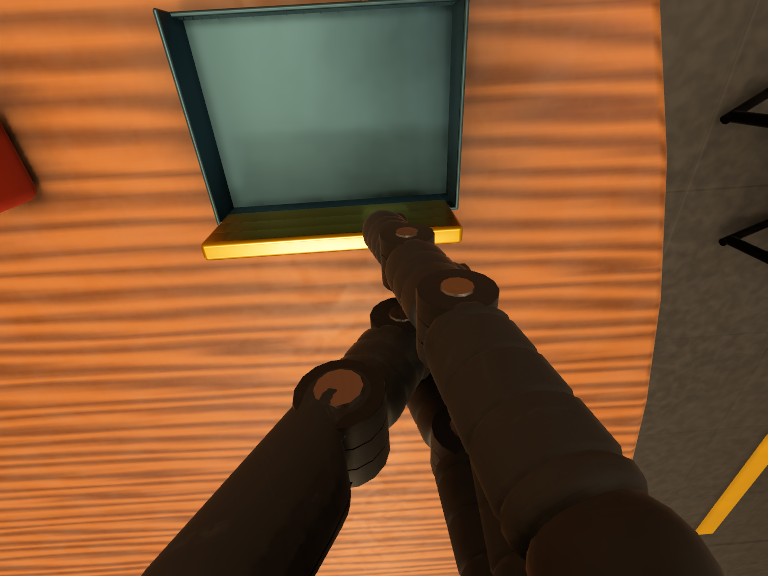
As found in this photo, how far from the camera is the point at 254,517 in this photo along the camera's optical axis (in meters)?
0.060

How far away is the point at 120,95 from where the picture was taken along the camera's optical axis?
0.259 metres

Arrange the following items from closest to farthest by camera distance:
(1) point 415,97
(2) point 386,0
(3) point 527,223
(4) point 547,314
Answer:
(2) point 386,0, (1) point 415,97, (3) point 527,223, (4) point 547,314

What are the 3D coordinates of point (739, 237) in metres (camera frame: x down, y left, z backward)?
(-0.161, -1.131, -1.171)

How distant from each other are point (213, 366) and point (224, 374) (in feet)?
0.049

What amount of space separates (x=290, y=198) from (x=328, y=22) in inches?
4.84

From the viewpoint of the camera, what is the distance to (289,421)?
3.01 inches

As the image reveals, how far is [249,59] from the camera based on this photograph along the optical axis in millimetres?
249

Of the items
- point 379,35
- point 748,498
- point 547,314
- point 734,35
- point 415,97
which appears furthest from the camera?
point 748,498

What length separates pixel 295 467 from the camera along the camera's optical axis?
67 mm

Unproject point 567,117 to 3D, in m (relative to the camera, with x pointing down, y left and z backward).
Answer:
(-0.131, -0.141, -0.282)

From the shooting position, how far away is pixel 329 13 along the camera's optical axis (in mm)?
238

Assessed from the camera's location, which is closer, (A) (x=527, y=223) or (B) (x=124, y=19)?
(B) (x=124, y=19)

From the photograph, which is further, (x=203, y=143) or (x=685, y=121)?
(x=685, y=121)

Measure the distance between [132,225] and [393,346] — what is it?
1.007ft

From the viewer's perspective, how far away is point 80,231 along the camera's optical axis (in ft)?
1.009

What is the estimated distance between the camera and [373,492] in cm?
52.6

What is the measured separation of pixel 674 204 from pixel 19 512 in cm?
166.3

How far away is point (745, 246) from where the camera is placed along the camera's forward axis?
1116 millimetres

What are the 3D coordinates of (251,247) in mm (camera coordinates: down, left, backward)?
(-24, 80, -222)

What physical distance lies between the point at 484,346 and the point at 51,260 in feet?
1.317

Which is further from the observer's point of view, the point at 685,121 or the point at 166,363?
the point at 685,121

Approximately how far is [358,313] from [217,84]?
0.219 m
